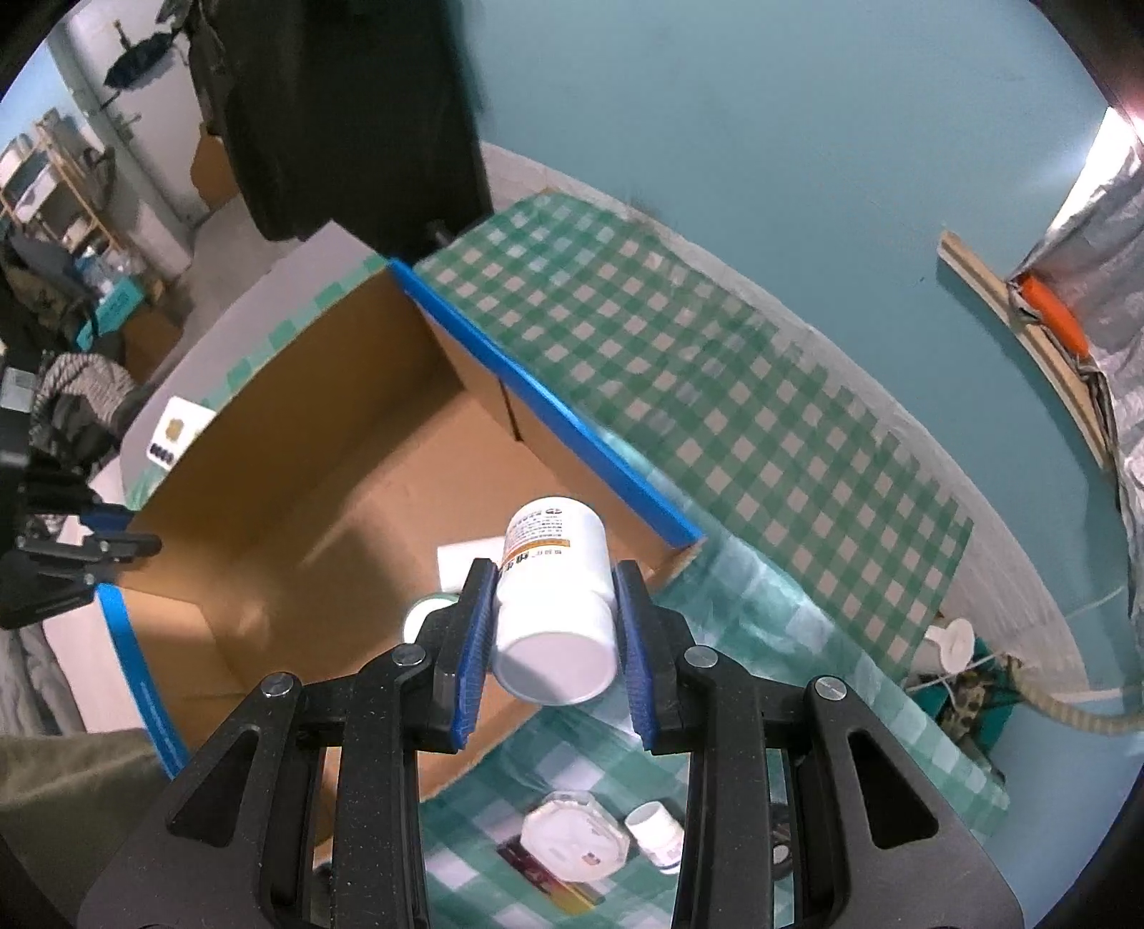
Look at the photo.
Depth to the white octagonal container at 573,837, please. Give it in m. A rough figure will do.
0.19 meters.

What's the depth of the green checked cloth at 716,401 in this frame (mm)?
The camera is 653 millimeters from the green checked cloth at 716,401.

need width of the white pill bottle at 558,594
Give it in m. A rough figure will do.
About 0.03 meters.

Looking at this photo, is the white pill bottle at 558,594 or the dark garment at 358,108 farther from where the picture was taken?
The dark garment sits farther back.

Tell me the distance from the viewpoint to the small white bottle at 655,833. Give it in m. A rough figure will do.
The small white bottle at 655,833 sits about 0.18 meters away.

